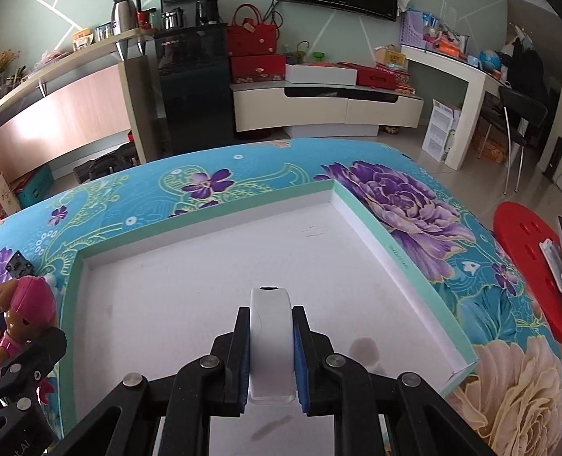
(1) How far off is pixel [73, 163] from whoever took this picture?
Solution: approx. 1214 millimeters
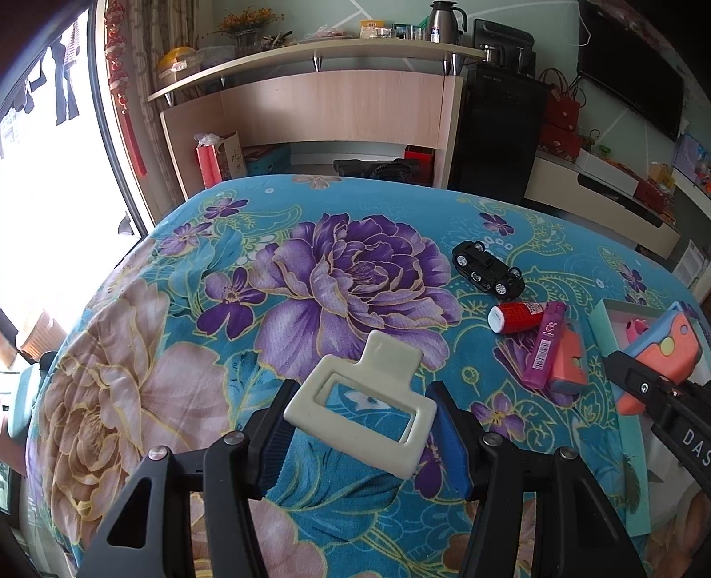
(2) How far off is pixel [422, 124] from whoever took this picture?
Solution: approx. 1054 millimeters
